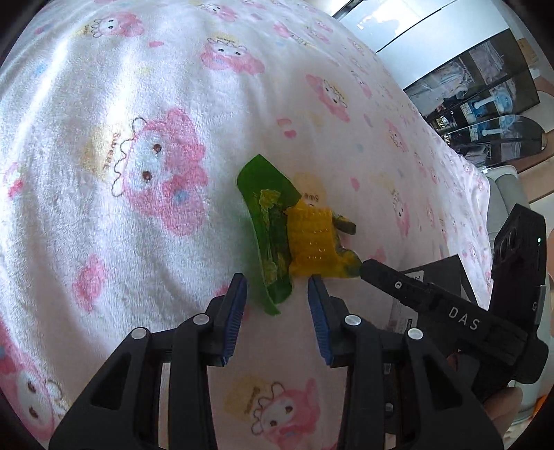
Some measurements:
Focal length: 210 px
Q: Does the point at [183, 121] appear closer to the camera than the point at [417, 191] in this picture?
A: yes
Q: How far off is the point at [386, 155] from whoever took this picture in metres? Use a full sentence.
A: Along the camera's viewing axis, the point at [386, 155] is 0.331m out.
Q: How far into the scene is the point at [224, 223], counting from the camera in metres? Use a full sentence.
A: From the lens, the point at [224, 223] is about 0.143m away.
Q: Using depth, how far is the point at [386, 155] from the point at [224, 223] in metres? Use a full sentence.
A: The 3D distance between the point at [386, 155] and the point at [224, 223] comes to 0.325m.
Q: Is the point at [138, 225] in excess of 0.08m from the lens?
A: yes
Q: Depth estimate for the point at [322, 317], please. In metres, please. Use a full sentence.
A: The point at [322, 317] sits 0.084m from the camera.
